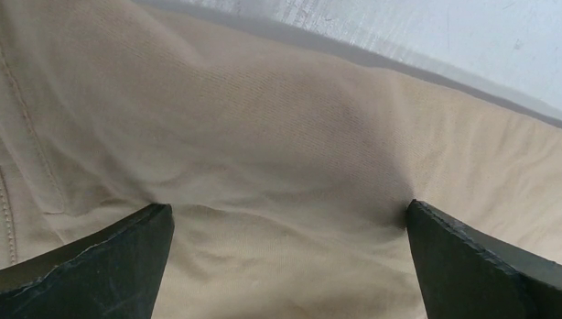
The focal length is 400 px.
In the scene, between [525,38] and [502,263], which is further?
[525,38]

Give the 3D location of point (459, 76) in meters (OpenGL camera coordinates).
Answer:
(0.079, 0.037, -0.175)

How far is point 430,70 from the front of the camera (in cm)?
16.7

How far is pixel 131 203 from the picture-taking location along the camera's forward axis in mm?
142

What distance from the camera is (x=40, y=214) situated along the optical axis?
5.41 inches

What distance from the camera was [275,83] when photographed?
0.13m

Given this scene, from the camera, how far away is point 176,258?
0.527 ft

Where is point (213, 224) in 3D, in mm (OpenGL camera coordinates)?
(-27, -25, -158)

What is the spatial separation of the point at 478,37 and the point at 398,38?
0.04 metres

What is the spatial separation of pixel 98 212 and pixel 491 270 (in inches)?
4.81

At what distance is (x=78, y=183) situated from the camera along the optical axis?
132mm

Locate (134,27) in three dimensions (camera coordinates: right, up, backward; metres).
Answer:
(-0.040, 0.036, -0.110)

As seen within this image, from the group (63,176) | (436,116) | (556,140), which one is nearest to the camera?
(63,176)

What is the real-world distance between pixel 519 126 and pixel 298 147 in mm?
129

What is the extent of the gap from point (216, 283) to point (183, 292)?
0.55 inches

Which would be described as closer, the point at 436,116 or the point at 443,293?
the point at 443,293

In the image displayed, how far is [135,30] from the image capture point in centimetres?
11.1

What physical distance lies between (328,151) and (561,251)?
0.25 m

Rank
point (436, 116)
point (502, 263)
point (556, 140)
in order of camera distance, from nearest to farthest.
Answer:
point (502, 263) < point (436, 116) < point (556, 140)

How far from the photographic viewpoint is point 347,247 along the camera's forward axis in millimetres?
173

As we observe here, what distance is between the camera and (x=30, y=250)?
0.470ft

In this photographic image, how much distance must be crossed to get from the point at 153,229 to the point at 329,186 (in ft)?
0.20

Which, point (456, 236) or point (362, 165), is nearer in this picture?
point (456, 236)
